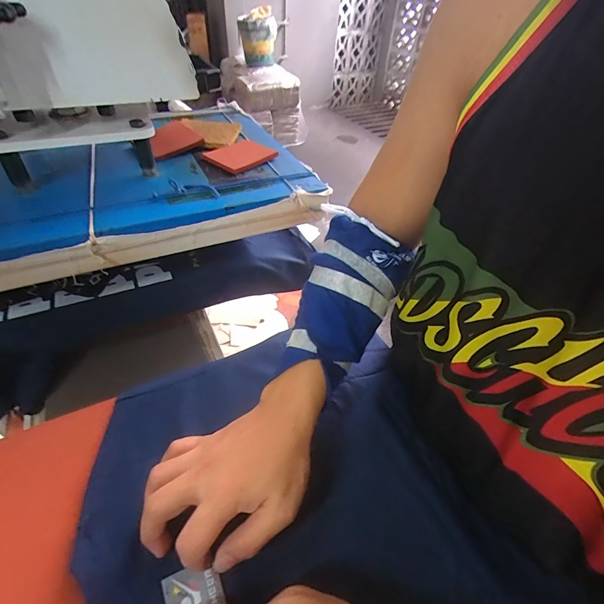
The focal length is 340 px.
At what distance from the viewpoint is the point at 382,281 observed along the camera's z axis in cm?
33.1

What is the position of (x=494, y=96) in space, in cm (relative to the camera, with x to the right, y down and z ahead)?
(10.3, -11.1, 18.3)

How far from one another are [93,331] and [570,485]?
0.536m

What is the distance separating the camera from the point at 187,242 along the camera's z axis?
44.5 centimetres

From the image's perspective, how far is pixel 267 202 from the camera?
46.1cm

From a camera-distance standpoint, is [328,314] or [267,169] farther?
[267,169]

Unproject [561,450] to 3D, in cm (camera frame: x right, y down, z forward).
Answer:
(15.9, 9.1, 20.8)

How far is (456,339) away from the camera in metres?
0.249

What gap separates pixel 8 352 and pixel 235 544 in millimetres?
397

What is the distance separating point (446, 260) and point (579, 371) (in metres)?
0.100

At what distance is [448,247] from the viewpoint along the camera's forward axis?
236 mm

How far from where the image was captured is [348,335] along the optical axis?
31.1 centimetres

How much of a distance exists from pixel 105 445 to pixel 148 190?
31.0cm

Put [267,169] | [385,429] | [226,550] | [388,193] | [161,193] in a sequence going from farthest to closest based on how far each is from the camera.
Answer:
1. [267,169]
2. [161,193]
3. [385,429]
4. [388,193]
5. [226,550]

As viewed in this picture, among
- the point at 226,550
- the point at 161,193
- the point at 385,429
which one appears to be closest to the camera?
the point at 226,550

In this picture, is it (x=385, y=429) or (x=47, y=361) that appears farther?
(x=47, y=361)

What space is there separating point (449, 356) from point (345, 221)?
0.152 meters

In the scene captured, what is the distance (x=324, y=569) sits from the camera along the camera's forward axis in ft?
0.883

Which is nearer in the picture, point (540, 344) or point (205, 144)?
point (540, 344)

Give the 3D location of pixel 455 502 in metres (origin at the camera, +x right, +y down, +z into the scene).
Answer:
(0.149, 0.194, 0.329)

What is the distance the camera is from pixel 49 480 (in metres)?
0.306

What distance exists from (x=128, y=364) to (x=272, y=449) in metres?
0.347

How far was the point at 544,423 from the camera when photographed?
8.13 inches
